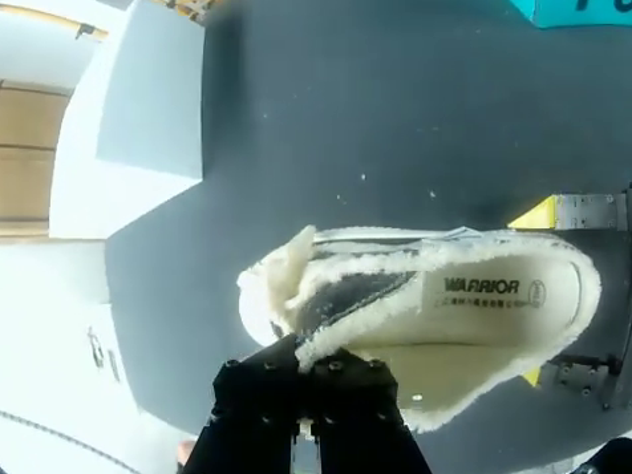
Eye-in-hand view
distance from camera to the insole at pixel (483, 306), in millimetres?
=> 151 millimetres.
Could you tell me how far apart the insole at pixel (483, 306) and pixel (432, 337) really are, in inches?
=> 1.5 inches.
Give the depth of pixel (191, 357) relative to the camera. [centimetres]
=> 33.0 centimetres.
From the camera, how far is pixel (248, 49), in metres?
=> 0.291 metres.
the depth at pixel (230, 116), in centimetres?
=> 29.9 centimetres.
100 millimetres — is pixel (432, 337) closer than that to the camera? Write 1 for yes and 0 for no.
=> 0
